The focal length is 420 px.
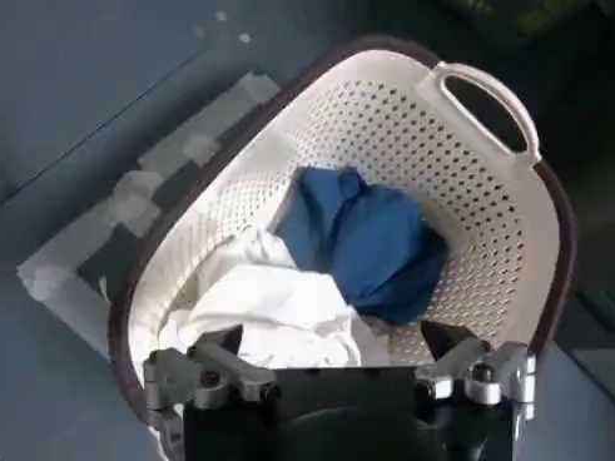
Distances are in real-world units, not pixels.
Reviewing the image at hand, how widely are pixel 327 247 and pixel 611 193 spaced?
34.0 cm

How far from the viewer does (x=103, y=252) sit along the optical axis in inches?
19.50

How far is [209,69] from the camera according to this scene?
0.623m

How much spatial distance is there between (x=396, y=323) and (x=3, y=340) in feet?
1.444

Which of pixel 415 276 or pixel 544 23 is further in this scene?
pixel 544 23

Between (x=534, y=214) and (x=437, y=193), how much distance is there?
11.6cm

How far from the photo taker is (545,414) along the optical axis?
617mm

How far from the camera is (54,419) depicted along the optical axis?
428 mm

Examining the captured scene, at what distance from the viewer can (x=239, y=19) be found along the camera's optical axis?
0.671 meters

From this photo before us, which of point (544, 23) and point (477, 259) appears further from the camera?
point (544, 23)

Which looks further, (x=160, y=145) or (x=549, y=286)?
(x=160, y=145)

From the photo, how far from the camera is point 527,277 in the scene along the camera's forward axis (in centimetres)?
42.5

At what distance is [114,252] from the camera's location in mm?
499

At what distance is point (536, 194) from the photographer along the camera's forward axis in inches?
16.65

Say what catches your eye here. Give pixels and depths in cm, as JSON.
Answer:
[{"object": "floor", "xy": [16, 150], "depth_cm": 50.2}]

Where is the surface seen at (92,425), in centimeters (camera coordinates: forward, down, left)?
(43.6, 20.5, 22.7)

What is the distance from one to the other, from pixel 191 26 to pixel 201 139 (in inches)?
7.66

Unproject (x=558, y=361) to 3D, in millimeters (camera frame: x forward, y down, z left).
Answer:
(657, 213, -409)
